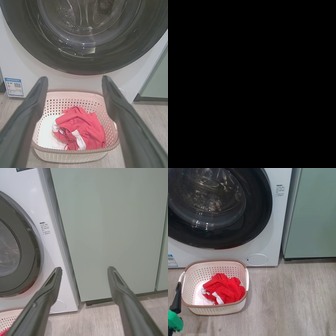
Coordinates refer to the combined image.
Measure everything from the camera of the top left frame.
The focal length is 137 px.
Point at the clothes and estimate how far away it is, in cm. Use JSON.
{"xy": [81, 130], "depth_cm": 43.3}
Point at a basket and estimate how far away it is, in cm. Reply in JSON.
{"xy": [73, 155], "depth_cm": 40.6}
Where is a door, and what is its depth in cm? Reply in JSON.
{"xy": [89, 20], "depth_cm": 46.1}
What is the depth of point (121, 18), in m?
0.438
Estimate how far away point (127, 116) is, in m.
0.064
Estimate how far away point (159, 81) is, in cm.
62.1
